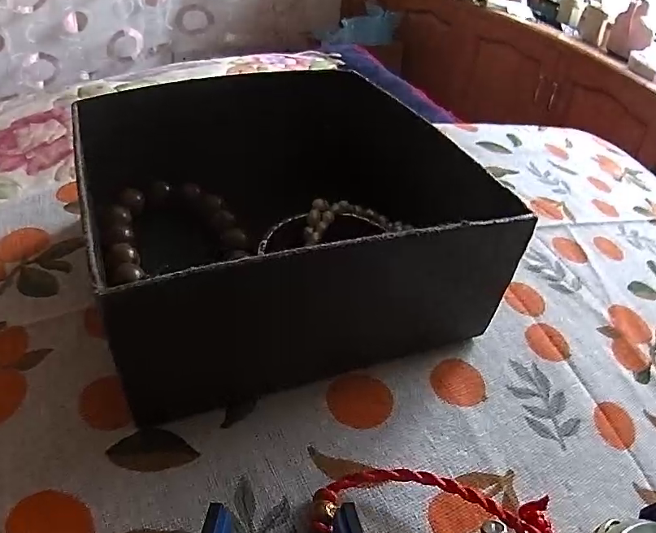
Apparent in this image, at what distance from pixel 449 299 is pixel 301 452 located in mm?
66

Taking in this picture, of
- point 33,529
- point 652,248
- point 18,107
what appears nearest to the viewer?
point 33,529

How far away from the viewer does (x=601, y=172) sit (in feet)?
1.128

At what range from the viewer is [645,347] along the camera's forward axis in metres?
0.197

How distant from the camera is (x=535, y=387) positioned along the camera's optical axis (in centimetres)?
16.8

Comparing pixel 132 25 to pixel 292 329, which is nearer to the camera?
pixel 292 329

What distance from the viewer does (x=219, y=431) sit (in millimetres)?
138

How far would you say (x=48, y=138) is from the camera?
0.874 meters

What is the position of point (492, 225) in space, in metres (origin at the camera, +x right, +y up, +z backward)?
(0.047, 0.013, -0.139)

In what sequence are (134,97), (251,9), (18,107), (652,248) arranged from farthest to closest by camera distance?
(251,9)
(18,107)
(652,248)
(134,97)

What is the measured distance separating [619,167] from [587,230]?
0.495ft

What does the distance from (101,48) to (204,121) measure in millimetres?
1878

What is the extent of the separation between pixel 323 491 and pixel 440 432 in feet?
0.144

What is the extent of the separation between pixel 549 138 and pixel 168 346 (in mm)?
358

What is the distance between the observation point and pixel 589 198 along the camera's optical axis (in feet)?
0.985

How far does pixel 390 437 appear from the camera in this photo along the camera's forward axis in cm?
14.4

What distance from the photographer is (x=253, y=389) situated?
14.4 cm

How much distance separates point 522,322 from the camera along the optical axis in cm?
19.4

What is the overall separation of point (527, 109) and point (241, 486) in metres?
1.583

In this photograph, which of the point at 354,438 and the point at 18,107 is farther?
the point at 18,107

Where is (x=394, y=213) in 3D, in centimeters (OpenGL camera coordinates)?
(2.8, 2.3, -21.3)

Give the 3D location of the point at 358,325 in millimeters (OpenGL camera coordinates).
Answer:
(9, -17, -144)
